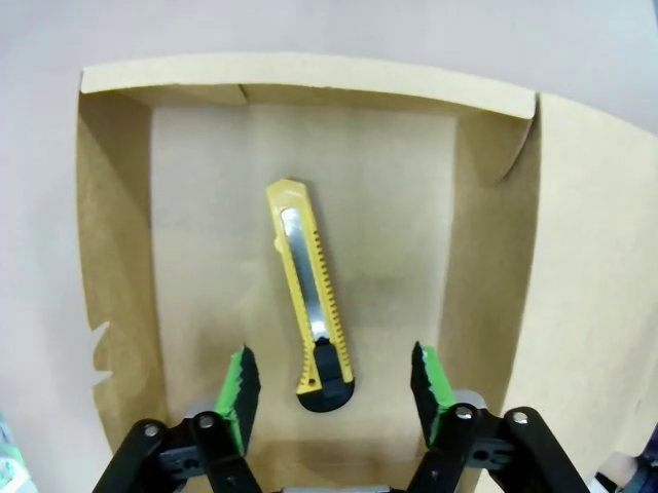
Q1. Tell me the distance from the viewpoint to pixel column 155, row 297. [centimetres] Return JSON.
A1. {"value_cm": 21.3}

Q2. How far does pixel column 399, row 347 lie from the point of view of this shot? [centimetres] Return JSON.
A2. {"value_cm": 23.2}

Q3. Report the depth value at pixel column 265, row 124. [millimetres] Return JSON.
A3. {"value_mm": 201}

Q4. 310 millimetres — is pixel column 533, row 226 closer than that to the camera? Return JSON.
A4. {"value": true}

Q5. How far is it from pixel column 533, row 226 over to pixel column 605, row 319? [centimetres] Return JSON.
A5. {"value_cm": 7.4}

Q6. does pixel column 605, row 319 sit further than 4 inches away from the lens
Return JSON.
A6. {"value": true}

